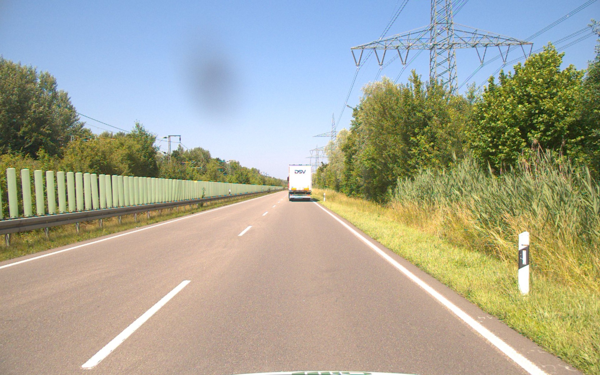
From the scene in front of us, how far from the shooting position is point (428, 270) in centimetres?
925

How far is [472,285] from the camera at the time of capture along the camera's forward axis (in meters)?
7.43

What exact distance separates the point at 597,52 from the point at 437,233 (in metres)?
6.62

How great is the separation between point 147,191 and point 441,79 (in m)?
18.2

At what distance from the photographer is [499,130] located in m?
17.1

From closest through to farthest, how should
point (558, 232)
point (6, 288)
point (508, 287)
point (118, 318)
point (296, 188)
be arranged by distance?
1. point (118, 318)
2. point (508, 287)
3. point (6, 288)
4. point (558, 232)
5. point (296, 188)

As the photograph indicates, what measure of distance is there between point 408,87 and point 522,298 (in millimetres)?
25675

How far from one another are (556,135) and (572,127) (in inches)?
21.3

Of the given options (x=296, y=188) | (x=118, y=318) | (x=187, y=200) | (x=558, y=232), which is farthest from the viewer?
(x=296, y=188)

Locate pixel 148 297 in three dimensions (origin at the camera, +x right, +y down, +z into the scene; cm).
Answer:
(-214, 149, 692)

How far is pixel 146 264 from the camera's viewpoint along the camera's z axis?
10097 millimetres

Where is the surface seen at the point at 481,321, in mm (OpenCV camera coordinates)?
(2015, 1487, 5754)

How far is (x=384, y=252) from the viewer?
11718 mm

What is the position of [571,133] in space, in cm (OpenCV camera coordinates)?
(881, -160, 1668)

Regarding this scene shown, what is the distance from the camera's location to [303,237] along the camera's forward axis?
15.3 meters

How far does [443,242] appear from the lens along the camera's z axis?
1299 centimetres

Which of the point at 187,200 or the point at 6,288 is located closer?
the point at 6,288

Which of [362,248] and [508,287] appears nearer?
[508,287]

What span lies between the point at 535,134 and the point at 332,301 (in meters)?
12.5

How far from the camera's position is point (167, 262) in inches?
404

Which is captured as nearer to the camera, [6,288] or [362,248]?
[6,288]

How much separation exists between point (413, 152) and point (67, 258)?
2419cm

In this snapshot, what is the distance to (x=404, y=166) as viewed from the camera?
33861 millimetres
